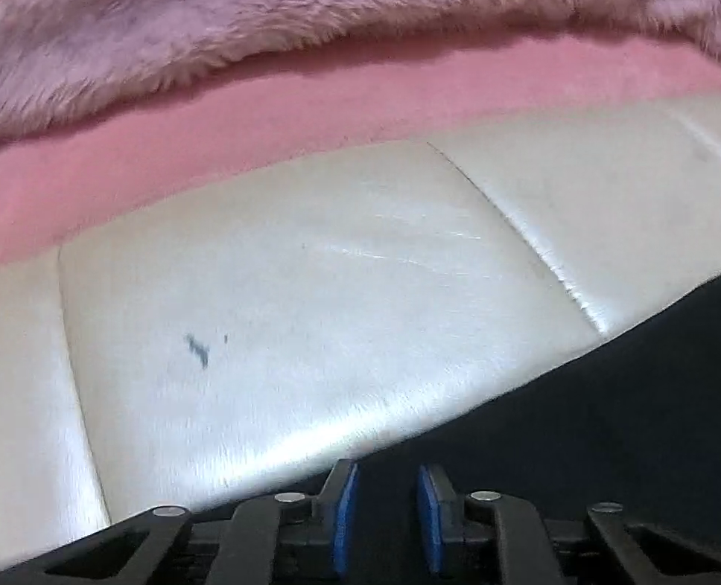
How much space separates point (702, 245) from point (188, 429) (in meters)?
0.265

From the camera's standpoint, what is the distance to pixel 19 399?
0.627 feet

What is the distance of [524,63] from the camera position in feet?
1.184

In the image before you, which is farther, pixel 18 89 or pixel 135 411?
pixel 18 89

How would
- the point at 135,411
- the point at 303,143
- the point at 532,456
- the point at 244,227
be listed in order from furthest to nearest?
the point at 303,143
the point at 244,227
the point at 135,411
the point at 532,456

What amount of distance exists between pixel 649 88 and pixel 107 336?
40.4 centimetres

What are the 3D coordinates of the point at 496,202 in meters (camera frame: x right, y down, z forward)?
(0.066, -0.045, 0.266)

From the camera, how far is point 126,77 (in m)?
0.278

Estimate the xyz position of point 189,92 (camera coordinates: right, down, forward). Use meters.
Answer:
(-0.099, -0.117, 0.296)

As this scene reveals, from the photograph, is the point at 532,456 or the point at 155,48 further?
the point at 155,48

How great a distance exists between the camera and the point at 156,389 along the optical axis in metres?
0.196

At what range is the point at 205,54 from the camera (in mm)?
289

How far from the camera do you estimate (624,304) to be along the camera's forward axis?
228 millimetres

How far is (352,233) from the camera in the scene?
0.815 feet

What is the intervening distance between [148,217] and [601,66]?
13.46 inches

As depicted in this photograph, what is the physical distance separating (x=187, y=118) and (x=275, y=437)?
0.192 meters

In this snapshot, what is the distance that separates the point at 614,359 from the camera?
185mm

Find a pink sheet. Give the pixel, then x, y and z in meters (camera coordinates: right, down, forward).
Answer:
(311, 98), at (-0.029, -0.113, 0.307)
